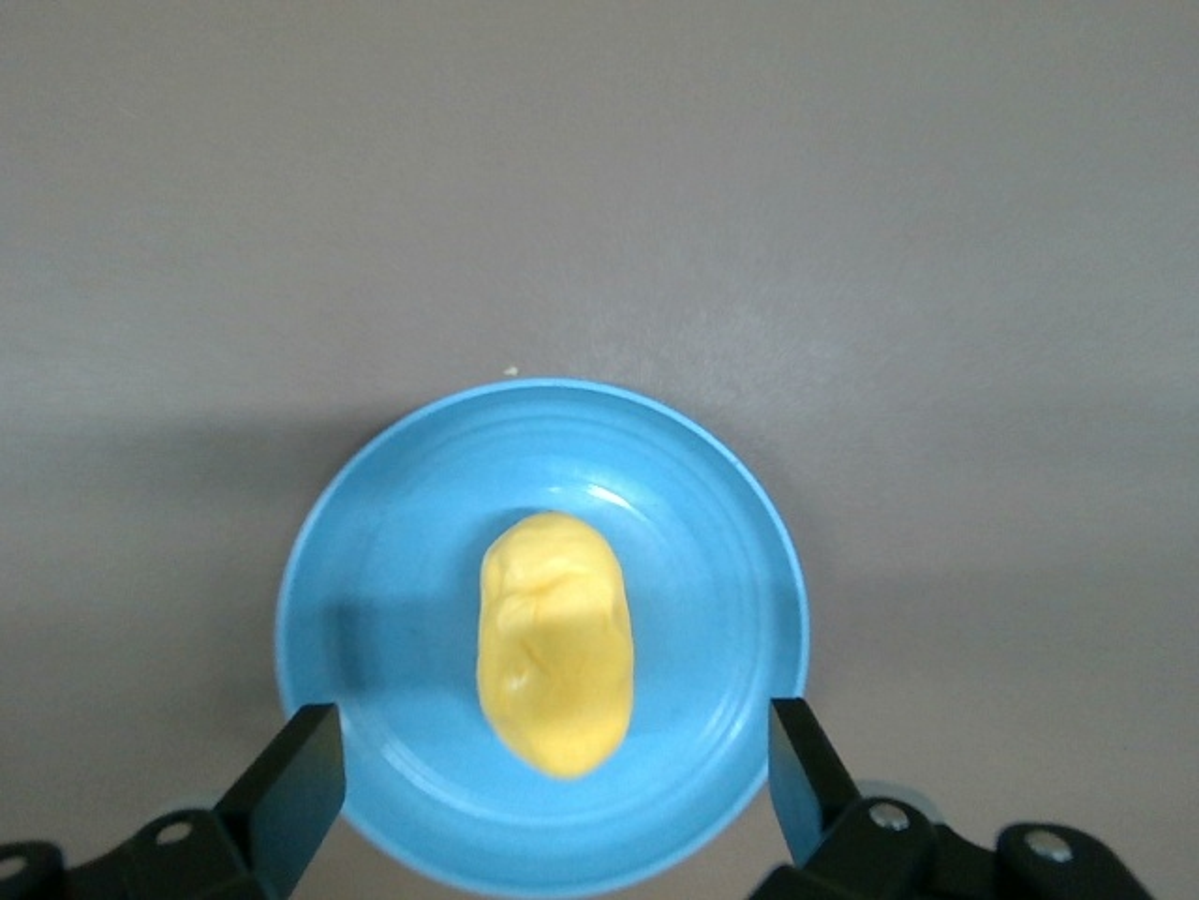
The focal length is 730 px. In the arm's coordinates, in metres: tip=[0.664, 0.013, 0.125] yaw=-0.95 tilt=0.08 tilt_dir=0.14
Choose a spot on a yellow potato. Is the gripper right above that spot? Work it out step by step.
Yellow potato: at (555, 632)
Where the gripper would land: (561, 628)
Offset right in the picture ≈ -0.001 m
Offset up in the picture ≈ -0.002 m
Picture right, in the arm's axes = (cos(yaw), sin(yaw)) = (cos(-0.95), sin(-0.95)) = (0.582, -0.813)
Picture up, in the arm's axes = (-sin(yaw), cos(yaw)) = (0.813, 0.582)
Move = offset right · picture right + offset up · picture up = -0.001 · (0.582, -0.813) + (-0.002) · (0.813, 0.582) = (-0.002, 0.000) m
Target = tip + move = (0.664, 0.013) + (-0.002, 0.000) = (0.662, 0.013) m
Length of the move = √((-0.002)² + 0.000²) = 0.002 m
Lined up (within 0.02 m)? 0.002 < 0.02, so yes
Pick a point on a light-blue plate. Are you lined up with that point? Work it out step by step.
Light-blue plate: at (377, 629)
Where the gripper would land: (561, 628)
Offset right in the picture ≈ -0.071 m
Offset up in the picture ≈ -0.011 m
Picture right, in the arm's axes = (cos(yaw), sin(yaw)) = (cos(-0.95), sin(-0.95)) = (0.582, -0.813)
Picture up, in the arm's axes = (-sin(yaw), cos(yaw)) = (0.813, 0.582)
Move = offset right · picture right + offset up · picture up = -0.071 · (0.582, -0.813) + (-0.011) · (0.813, 0.582) = (-0.050, 0.051) m
Target = tip + move = (0.664, 0.013) + (-0.050, 0.051) = (0.614, 0.064) m
Length of the move = √((-0.050)² + 0.051²) = 0.071 m
Lined up (within 0.02 m)? 0.071 ≥ 0.02, so no
